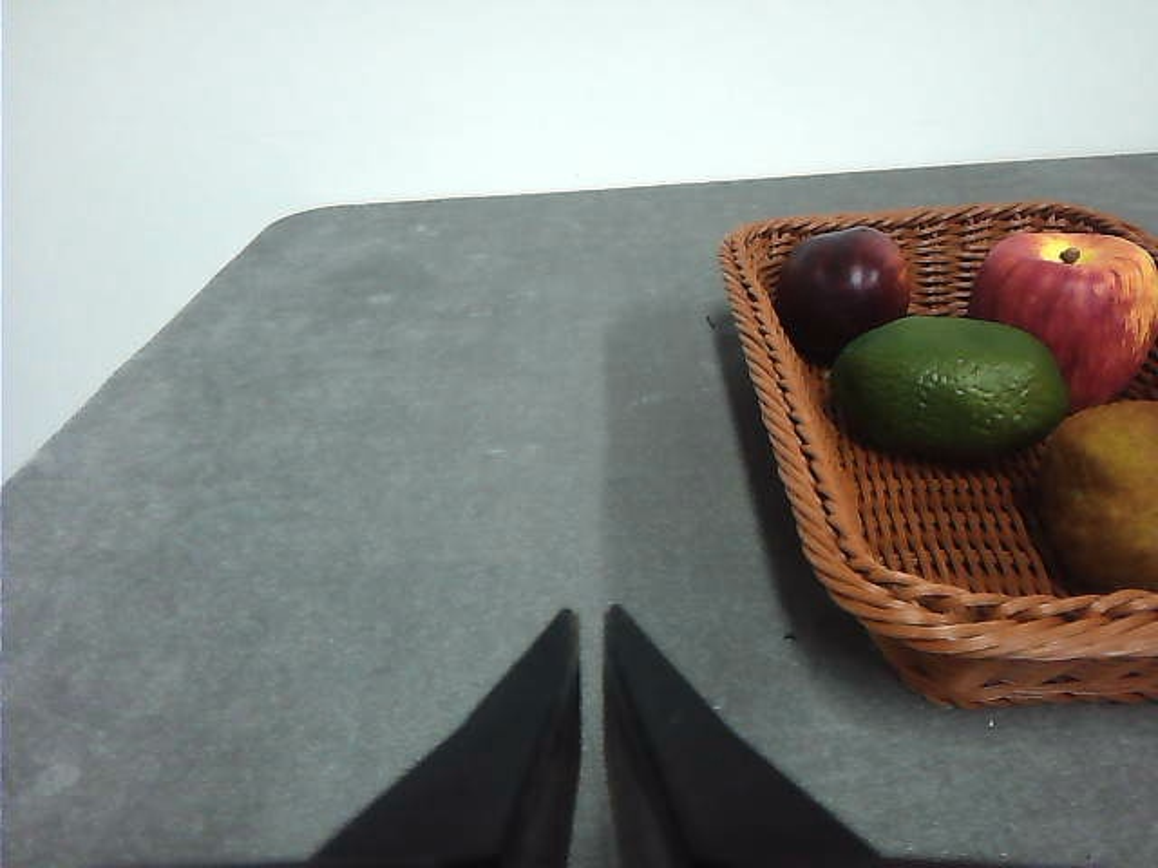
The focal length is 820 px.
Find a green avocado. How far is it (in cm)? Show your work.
Pixel: (930, 387)
Opposite edges: (949, 317), (949, 458)
Size in the image = 458 − 317 = 141 px
Real size ≈ 5.4 cm
Depth = focal length × real size ÷ size in the image = 820 × 5.4 ÷ 141 = 31.4 cm
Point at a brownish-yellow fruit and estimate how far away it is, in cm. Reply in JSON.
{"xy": [1099, 462], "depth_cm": 24.8}
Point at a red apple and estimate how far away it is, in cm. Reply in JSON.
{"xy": [1079, 290], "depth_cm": 31.4}
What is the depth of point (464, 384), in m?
0.431
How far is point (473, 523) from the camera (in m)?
0.331
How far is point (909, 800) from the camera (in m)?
0.221
